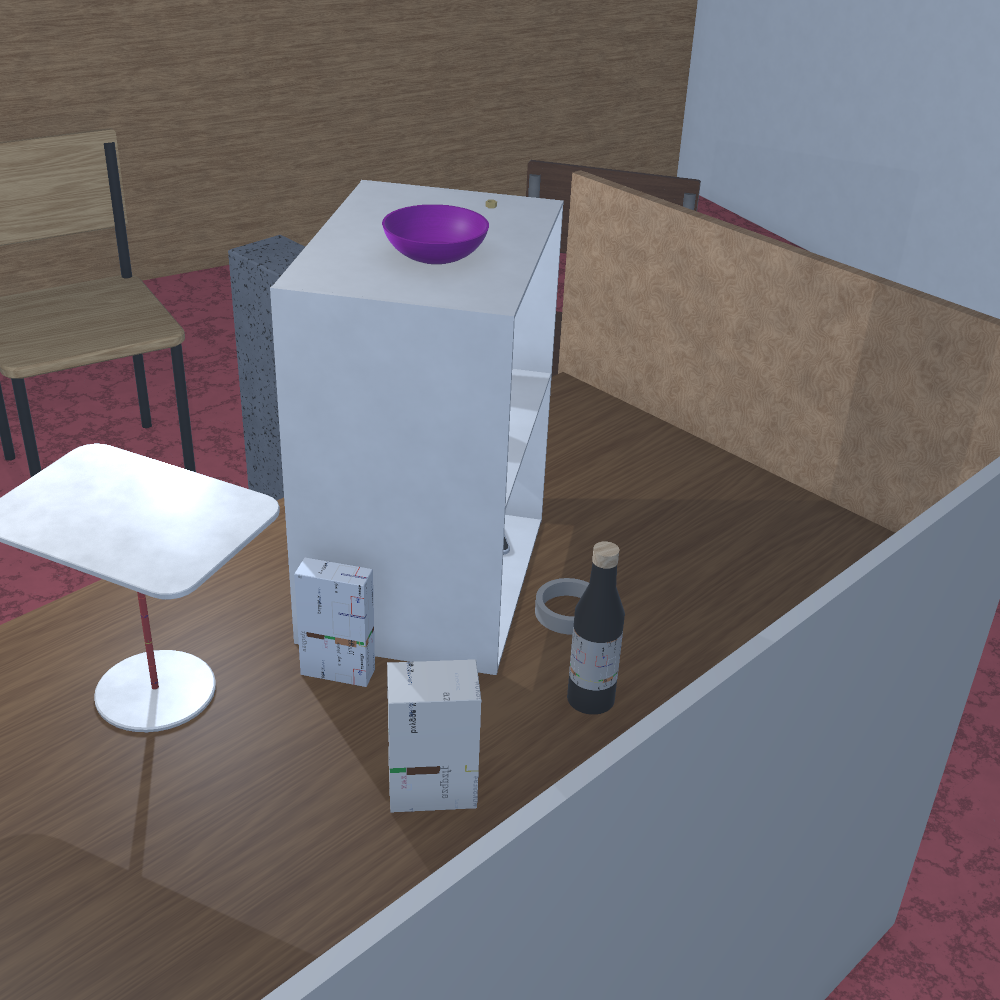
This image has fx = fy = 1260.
> Between pixel [770, 86] and the box at pixel [433, 735], which is further from where the shot was taken?
Pixel [770, 86].
> In terms of distance to the camera, which is greater: the bowl at pixel [435, 230] or pixel [623, 421]?
Pixel [623, 421].
> Checking: how far is the bottle at pixel [597, 636] from my camera right now? Measure in meters.
Around 1.49 m.
